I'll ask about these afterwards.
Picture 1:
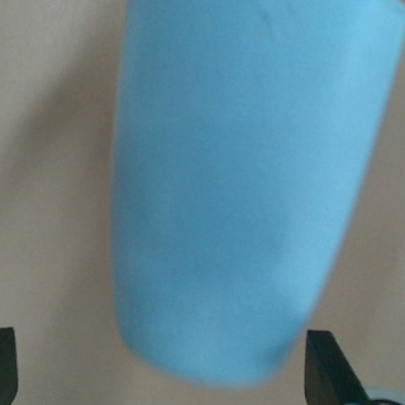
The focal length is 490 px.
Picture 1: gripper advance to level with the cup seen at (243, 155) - 38 millimetres
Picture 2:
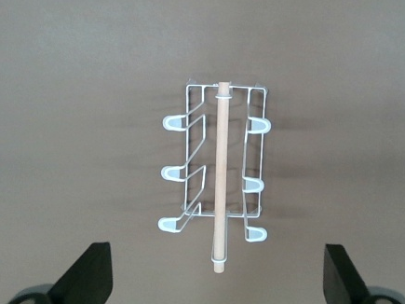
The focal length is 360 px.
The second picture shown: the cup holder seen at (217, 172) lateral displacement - Left 19 millimetres
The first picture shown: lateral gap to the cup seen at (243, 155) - Right 31 millimetres
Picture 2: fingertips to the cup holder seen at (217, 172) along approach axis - 292 millimetres
